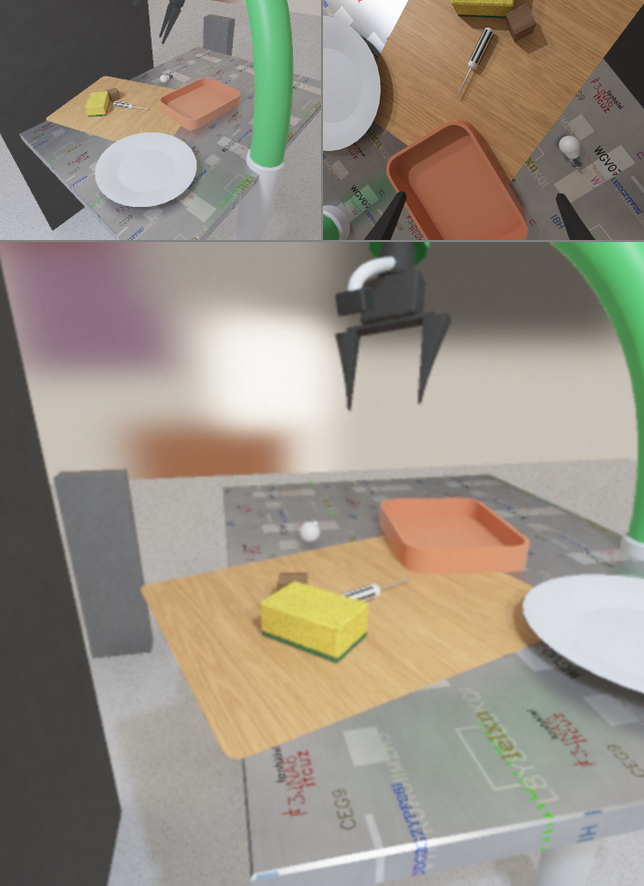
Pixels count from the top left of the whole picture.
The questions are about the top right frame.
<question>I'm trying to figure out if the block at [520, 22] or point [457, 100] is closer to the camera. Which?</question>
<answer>the block at [520, 22]</answer>
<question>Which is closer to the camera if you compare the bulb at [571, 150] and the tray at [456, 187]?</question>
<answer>the bulb</answer>
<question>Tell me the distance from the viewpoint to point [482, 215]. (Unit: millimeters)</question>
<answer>326 mm</answer>
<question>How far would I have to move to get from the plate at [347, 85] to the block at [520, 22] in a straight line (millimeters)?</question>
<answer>337 mm</answer>
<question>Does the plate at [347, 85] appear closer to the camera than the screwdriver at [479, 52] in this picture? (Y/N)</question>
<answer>N</answer>
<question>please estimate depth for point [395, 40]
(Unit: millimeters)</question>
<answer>320 mm</answer>
